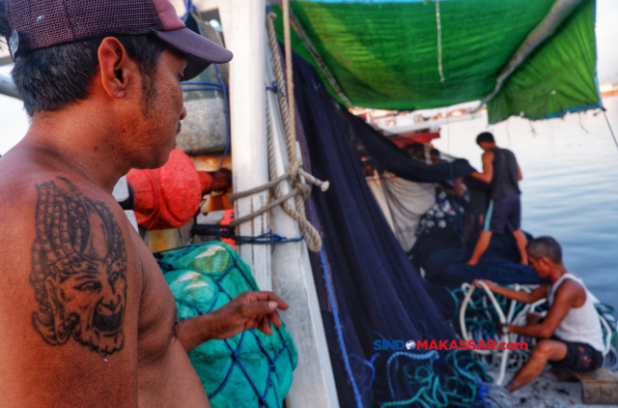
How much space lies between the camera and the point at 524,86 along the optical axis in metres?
3.68

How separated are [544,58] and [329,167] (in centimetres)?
225

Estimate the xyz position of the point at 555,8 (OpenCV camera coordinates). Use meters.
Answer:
(1.61, -1.28, 2.58)

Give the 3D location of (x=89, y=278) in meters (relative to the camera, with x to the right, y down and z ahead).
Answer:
(-0.30, 0.10, 0.54)

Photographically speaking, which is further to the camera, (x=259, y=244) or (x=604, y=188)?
(x=604, y=188)

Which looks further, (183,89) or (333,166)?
(333,166)

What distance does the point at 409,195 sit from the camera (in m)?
3.51

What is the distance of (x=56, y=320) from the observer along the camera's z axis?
0.51m

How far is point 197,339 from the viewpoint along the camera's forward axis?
1.16 m

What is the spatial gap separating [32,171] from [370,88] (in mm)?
3364

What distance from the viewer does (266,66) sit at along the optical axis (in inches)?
76.3

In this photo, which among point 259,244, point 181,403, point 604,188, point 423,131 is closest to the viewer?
point 181,403

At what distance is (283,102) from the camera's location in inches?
72.2

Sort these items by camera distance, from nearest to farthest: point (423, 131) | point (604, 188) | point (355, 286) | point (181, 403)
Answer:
point (181, 403)
point (355, 286)
point (423, 131)
point (604, 188)

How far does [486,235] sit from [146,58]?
3833mm

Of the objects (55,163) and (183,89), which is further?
(183,89)

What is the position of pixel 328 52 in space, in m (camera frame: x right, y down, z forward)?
(0.15, -1.12, 2.93)

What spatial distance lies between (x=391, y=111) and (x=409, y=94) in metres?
0.77

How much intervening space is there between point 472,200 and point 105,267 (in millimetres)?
3875

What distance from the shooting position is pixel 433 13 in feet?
8.13

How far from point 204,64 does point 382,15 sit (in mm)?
1847

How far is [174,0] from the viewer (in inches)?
69.1

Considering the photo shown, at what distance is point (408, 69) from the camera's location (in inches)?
126
